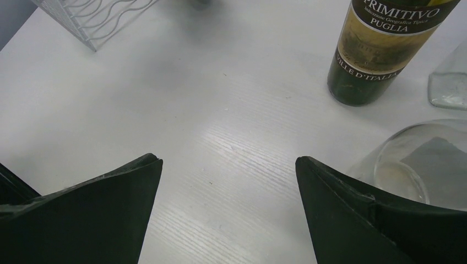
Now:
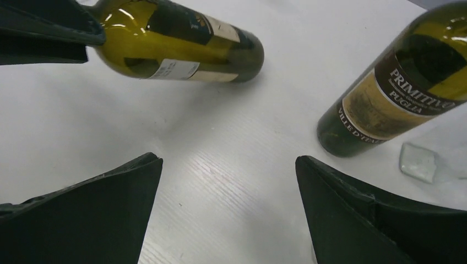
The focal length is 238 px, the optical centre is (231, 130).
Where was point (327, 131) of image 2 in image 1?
[338, 84]
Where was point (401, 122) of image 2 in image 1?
[395, 48]
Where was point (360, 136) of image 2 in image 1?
[364, 76]
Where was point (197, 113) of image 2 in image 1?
[210, 99]
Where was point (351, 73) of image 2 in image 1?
hidden
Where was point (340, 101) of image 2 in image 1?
[337, 48]
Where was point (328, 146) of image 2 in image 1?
[343, 98]
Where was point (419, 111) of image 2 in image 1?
[407, 30]
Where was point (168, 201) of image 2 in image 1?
[200, 182]
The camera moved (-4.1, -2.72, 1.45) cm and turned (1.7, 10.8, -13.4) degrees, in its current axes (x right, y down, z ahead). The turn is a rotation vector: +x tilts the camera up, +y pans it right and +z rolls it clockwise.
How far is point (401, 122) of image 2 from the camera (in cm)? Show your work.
Same point in image 1: (395, 48)
Lens distortion: small
Without the rotation = (395, 48) rotated by (-1.7, -10.8, 13.4) degrees = (347, 95)
Disparity in x = 347 − 401 = -54 px
Pixels from centre = 347 − 231 = 116 px
Depth = (focal length × move right − pixels from centre × move ahead) ÷ disparity = (238 × (-4.1) − 116 × 1.45) ÷ (-54) = (-975.8 − 168.2) ÷ (-54) = -1144 ÷ (-54) = 21.2 cm
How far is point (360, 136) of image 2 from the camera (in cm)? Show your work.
Same point in image 1: (364, 76)
Lens distortion: small
Without the rotation = (364, 76) rotated by (-1.7, -10.8, 13.4) degrees = (317, 112)
Disparity in x = 317 − 360 = -43 px
Pixels from centre = 317 − 231 = 86 px
Depth = (focal length × move right − pixels from centre × move ahead) ÷ disparity = (238 × (-4.1) − 86 × 1.45) ÷ (-43) = (-975.8 − 124.7) ÷ (-43) = -1100.5 ÷ (-43) = 25.6 cm
